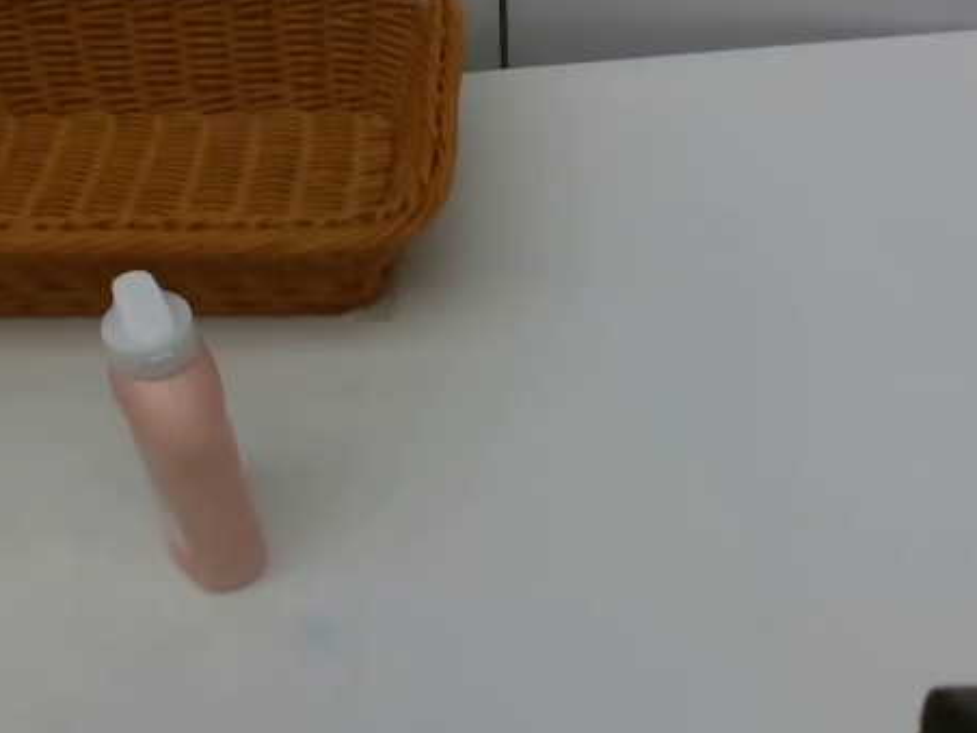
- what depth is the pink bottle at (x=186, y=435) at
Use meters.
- 0.403 meters or so.
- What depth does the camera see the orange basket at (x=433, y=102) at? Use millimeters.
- About 557 millimeters from the camera.
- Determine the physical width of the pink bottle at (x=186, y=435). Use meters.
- Something like 0.029 meters.
